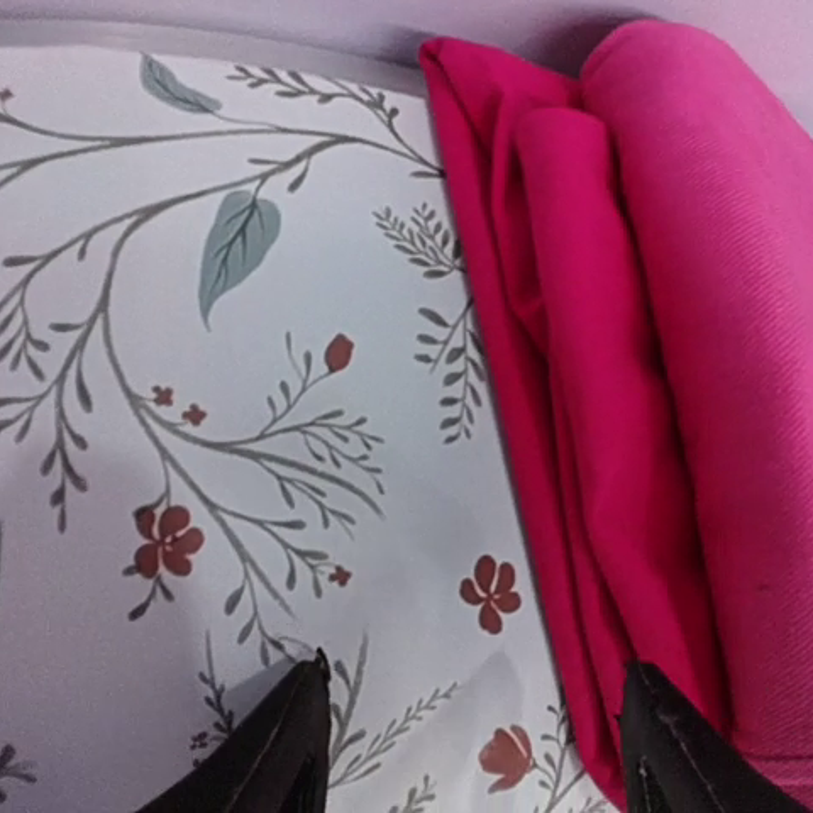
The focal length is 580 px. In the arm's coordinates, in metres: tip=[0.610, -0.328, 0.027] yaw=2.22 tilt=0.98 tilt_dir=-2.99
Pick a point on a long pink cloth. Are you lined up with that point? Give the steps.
Long pink cloth: at (712, 365)
Spot straight below the gripper: (419, 680)
Gap right in the picture: about 0.046 m
Gap up in the picture: about 0.066 m
Picture right, in the arm's axes = (cos(yaw), sin(yaw)) = (cos(2.22), sin(2.22)) = (-0.605, 0.797)
Picture up, in the arm's axes = (-sin(yaw), cos(yaw)) = (-0.797, -0.605)
Move = gap right * picture right + gap up * picture up = 0.046 * (-0.605, 0.797) + 0.066 * (-0.797, -0.605) = (-0.080, -0.003) m
Target = tip + move = (0.610, -0.328) + (-0.080, -0.003) = (0.530, -0.331) m
Length of the move = sqrt((-0.080)^2 + (-0.003)^2) = 0.080 m
Lined up (within 0.02 m)? 0.080 >= 0.02, so no
